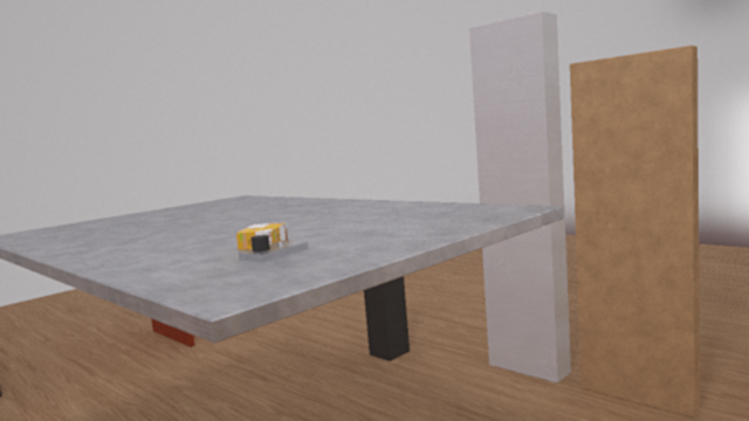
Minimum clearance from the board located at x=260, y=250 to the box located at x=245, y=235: 1.3 cm
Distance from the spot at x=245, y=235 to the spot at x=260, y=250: 11.3 cm
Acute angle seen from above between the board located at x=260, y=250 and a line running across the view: 53°
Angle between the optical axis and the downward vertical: 82°
